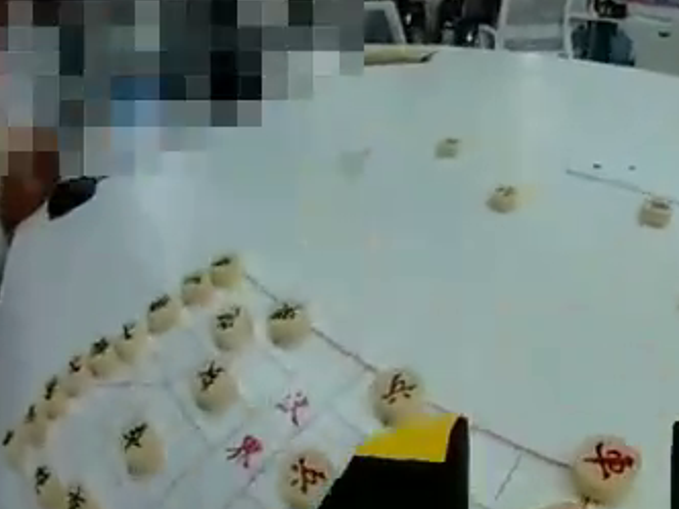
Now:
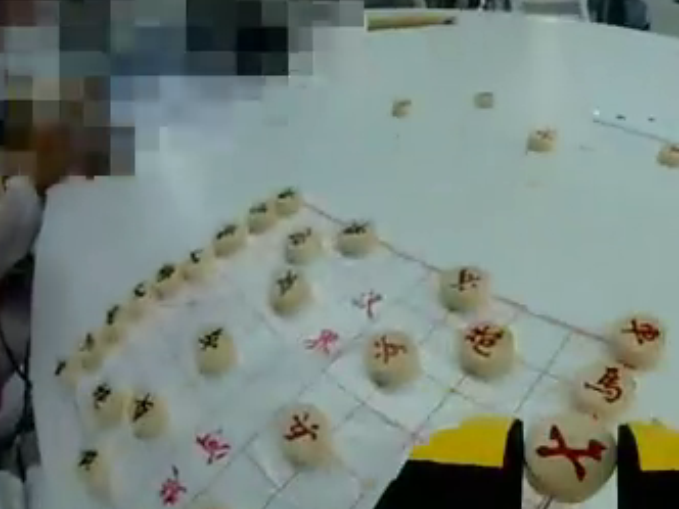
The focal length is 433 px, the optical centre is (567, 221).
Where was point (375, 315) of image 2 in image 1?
[300, 424]
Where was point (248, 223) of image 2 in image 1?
[182, 295]
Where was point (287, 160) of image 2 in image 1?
[234, 217]
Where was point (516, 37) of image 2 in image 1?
[493, 77]
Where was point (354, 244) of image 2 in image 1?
[284, 331]
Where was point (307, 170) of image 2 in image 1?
[252, 230]
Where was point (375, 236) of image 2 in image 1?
[307, 321]
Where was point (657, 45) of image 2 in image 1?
[641, 82]
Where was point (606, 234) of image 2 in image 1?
[573, 321]
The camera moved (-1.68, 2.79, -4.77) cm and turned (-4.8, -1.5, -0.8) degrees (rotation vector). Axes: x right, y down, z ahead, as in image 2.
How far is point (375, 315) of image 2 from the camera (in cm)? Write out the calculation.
Same point in image 1: (300, 424)
Lens distortion: too large to triangulate
Estimated depth ≈ 21.5 cm
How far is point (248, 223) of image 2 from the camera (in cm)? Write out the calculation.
Same point in image 1: (182, 295)
Lens distortion: too large to triangulate
Estimated depth ≈ 26.2 cm
